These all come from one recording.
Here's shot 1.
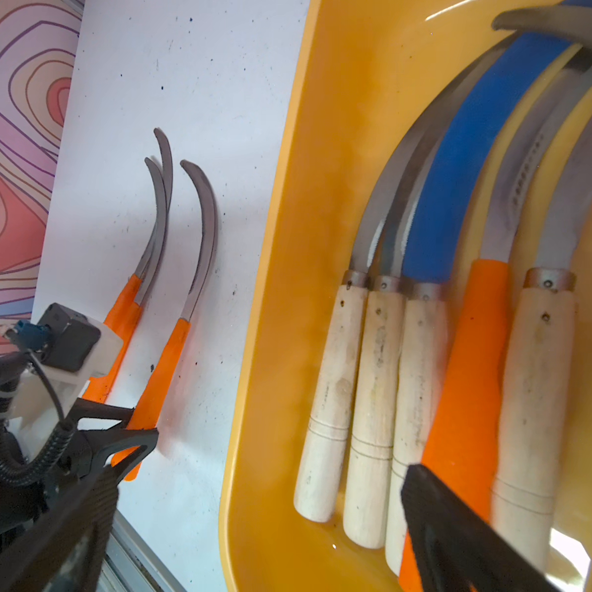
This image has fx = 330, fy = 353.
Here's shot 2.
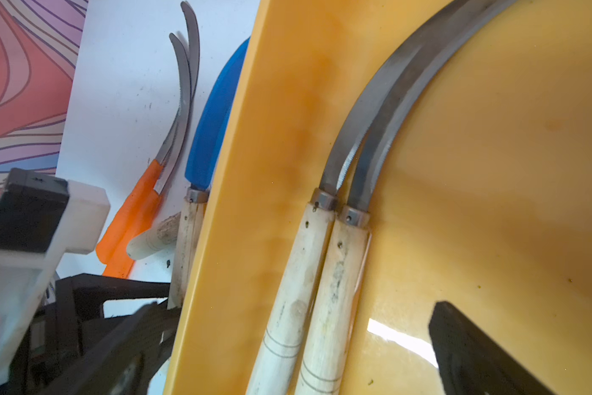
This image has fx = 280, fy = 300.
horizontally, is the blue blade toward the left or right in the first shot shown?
right
